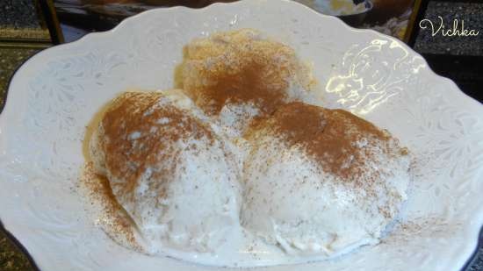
The spot at x=366, y=84 farther than the glazed dessert at x=244, y=161 by? Use mm.
Answer:
64
Estimate the real-world distance between the spot at x=19, y=210 and the glazed dessert at x=244, y=161. Use mm.
Answer:
113
What depth would a depth sensor at the camera report for the spot at x=96, y=9? Use mm.
Answer:
423
How long would a straight line from the spot at x=96, y=9 to the spot at x=366, y=84 be? Use mm.
Answer:
180
Next: the spot at x=19, y=210 or the spot at x=425, y=45, which is closer to the camera?
Answer:
spot at x=19, y=210
